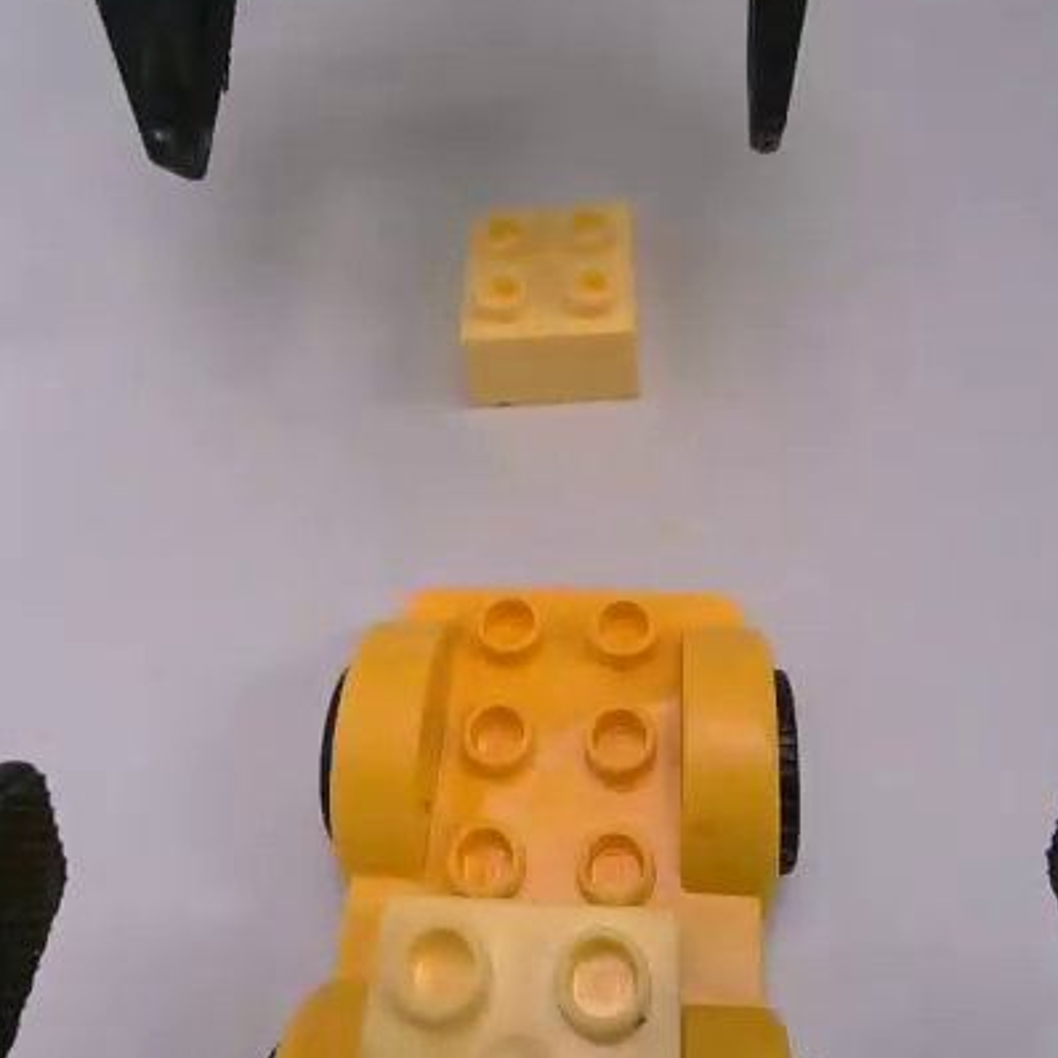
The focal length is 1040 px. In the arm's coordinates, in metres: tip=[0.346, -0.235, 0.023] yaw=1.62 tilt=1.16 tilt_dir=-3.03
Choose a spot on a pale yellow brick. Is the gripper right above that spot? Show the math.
Pale yellow brick: pixel (519, 995)
Going straight down, the gripper lands at: (589, 888)
Error right in the picture: about -0.008 m
Error up in the picture: about -0.011 m
Picture right, in the arm's axes = (cos(yaw), sin(yaw)) = (cos(1.62), sin(1.62)) = (-0.049, 0.999)
Picture up, in the arm's axes = (-sin(yaw), cos(yaw)) = (-0.999, -0.049)
Move = error right * picture right + error up * picture up = -0.008 * (-0.049, 0.999) + (-0.011) * (-0.999, -0.049) = (0.011, -0.007) m
New position = tip + move = (0.346, -0.235) + (0.011, -0.007) = (0.357, -0.242) m
Distance to move = sqrt(0.011^2 + (-0.007)^2) = 0.013 m
Lined up (within 0.02 m)? 0.013 < 0.02, so yes
